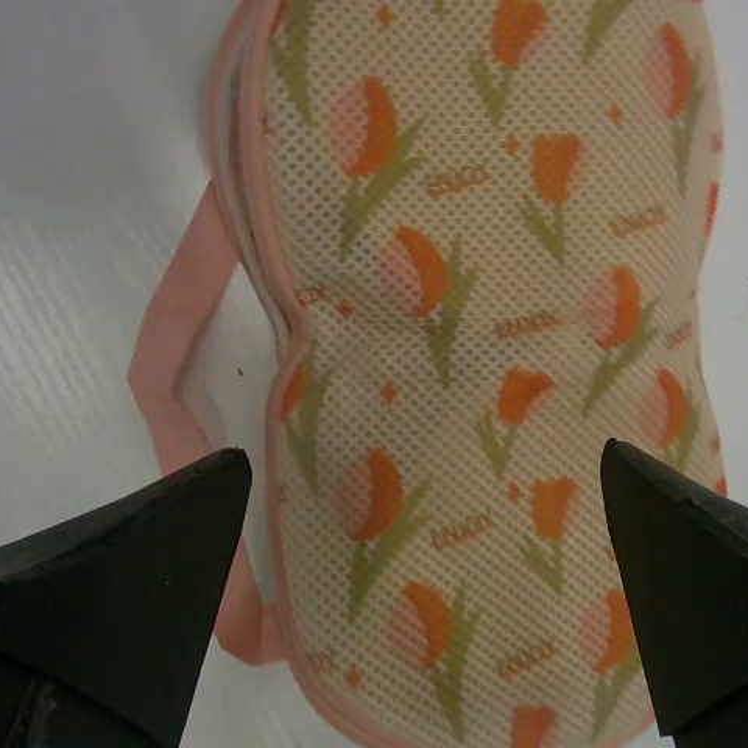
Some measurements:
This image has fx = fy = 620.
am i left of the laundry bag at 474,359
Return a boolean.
True

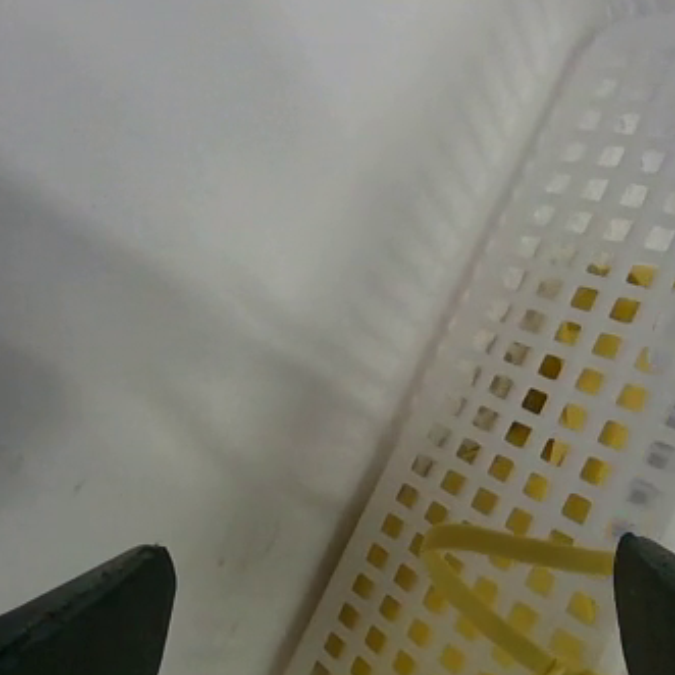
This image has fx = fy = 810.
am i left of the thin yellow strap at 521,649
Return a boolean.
True

